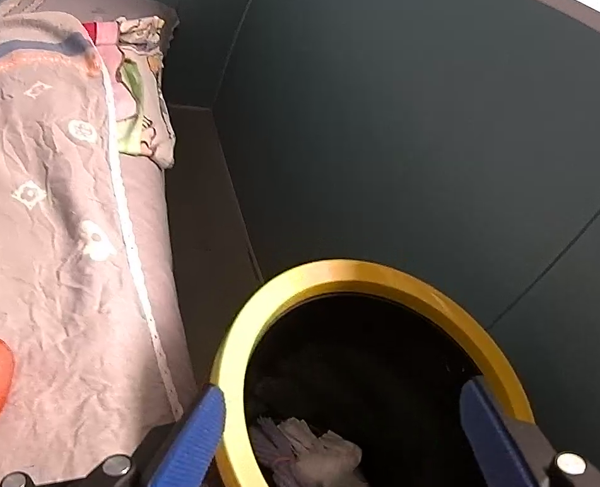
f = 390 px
Prompt: Find a teal wall and give the pixel. It may not be in the frame, in which case answer "unknown".
Response: (437, 142)

Prompt: What's the z-distance of point (260, 97) from the camera, in centimetres?
Response: 114.6

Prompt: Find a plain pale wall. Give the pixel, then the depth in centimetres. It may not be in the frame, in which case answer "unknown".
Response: unknown

Prompt: How do point (281, 174) and the bed near (46, 237) compare, which is closer to the camera? It may not be in the frame, in which case answer "unknown".
Response: bed near (46, 237)

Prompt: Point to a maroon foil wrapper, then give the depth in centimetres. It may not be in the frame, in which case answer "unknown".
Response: unknown

Prompt: depth of point (226, 119)
(in centimetres)
Response: 144.6

